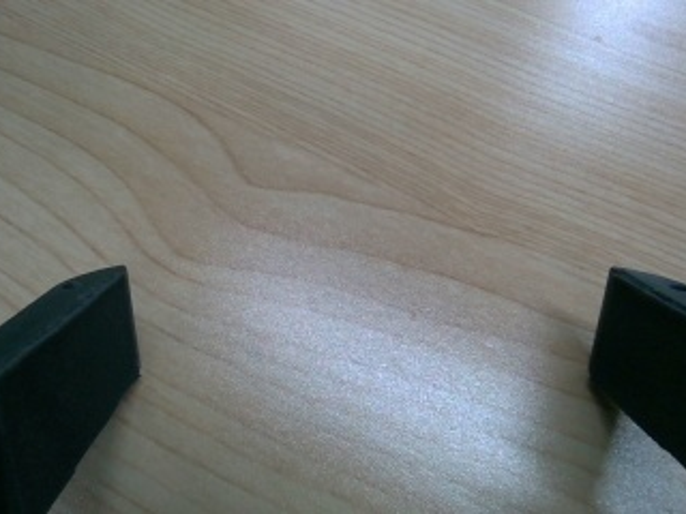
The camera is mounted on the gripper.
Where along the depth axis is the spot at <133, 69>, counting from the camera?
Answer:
The spot at <133, 69> sits about 13.3 cm away.
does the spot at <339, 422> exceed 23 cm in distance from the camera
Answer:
nope
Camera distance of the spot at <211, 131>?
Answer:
It's about 12.4 cm away.
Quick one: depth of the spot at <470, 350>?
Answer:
10.2 cm, roughly.
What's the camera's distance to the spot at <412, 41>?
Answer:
Around 14.1 cm.
